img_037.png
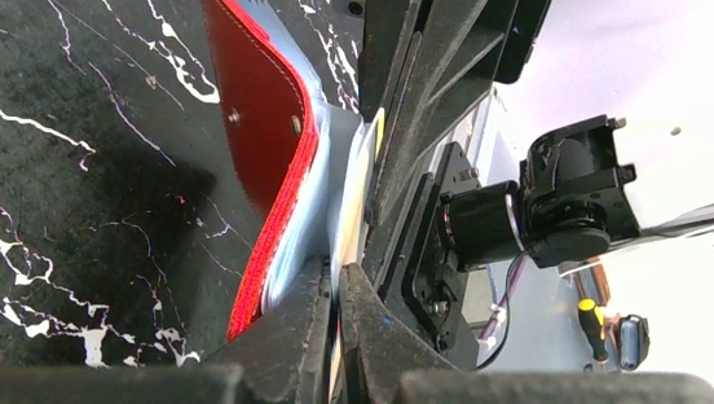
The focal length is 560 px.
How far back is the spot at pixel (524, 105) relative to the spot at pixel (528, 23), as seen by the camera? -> approx. 50.7 cm
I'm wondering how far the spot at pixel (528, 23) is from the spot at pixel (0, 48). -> approx. 18.5 cm
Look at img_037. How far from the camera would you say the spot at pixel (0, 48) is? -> approx. 19.2 cm
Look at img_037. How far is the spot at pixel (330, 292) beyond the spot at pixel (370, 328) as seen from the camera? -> approx. 2.5 cm
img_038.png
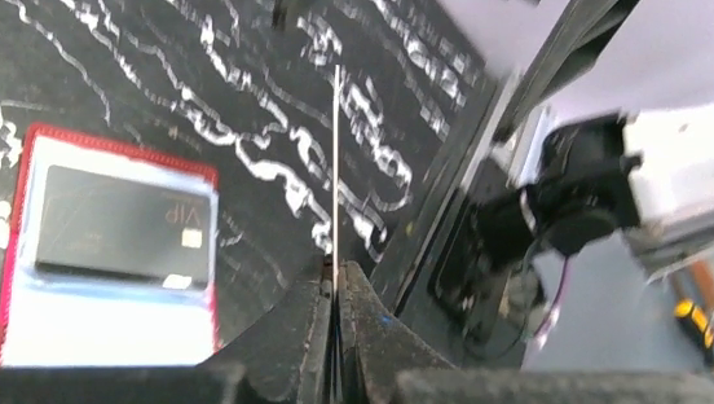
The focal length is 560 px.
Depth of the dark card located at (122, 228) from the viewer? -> approx. 27.5 cm
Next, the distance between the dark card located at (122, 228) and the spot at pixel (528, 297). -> approx. 37.7 cm
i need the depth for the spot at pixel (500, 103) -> approx. 65.7 cm
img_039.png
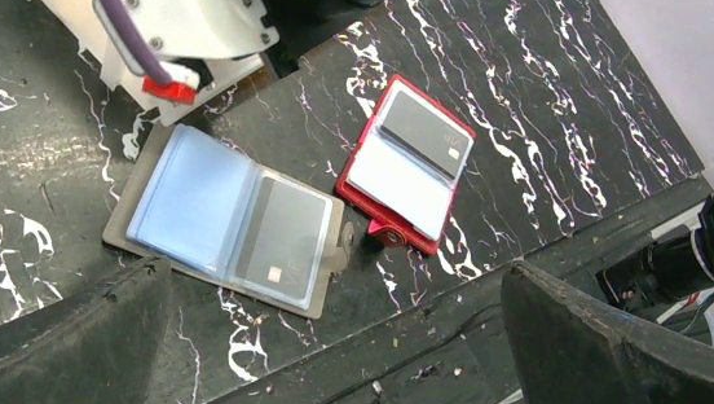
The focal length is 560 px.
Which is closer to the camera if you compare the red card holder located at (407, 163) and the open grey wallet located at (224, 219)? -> the open grey wallet
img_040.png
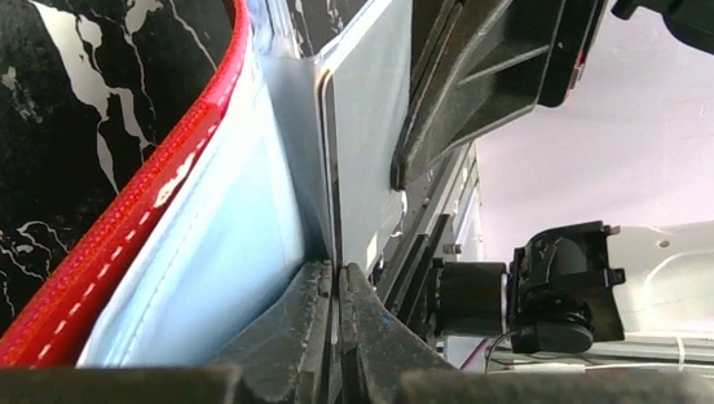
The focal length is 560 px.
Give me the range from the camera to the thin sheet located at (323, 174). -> approx. 12.1 cm
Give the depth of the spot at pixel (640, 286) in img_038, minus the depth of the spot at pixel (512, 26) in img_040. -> 51.3 cm
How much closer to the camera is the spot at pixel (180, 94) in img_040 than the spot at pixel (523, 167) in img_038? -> 44.4 cm
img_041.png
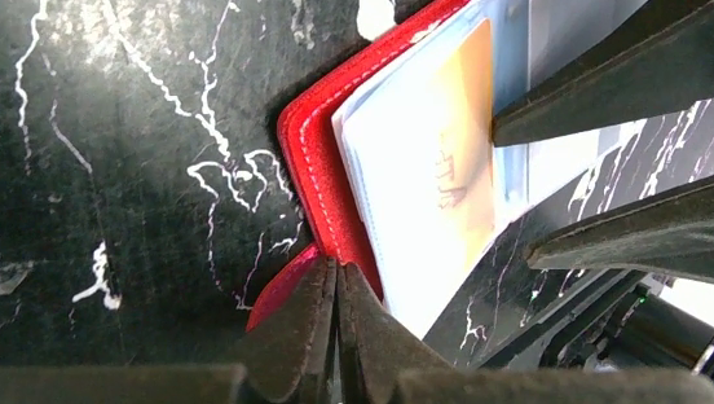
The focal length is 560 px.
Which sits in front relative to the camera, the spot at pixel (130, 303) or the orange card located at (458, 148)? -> the spot at pixel (130, 303)
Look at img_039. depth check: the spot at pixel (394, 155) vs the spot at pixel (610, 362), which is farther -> the spot at pixel (394, 155)
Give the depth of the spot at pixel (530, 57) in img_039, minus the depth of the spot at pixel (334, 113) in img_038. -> 26.1 cm
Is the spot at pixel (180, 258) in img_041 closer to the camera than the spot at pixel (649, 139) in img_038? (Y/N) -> Y
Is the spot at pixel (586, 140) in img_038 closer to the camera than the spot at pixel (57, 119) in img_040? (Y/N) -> N
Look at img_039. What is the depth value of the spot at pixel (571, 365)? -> approx. 10.7 cm
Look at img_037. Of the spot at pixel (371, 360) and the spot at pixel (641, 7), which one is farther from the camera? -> the spot at pixel (641, 7)
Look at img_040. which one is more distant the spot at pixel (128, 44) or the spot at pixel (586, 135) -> the spot at pixel (586, 135)
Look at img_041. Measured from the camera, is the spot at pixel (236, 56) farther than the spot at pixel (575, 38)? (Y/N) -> N
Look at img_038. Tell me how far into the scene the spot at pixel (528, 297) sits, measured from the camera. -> approx. 52.2 cm
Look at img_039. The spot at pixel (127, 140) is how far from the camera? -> approx. 39.4 cm
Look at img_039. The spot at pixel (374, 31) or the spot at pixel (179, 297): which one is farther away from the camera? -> the spot at pixel (374, 31)
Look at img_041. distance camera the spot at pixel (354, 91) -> approx. 12.3 cm
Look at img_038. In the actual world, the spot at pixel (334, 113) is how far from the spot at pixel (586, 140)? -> approx. 19.3 cm
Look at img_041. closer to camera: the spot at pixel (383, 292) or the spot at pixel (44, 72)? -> the spot at pixel (44, 72)
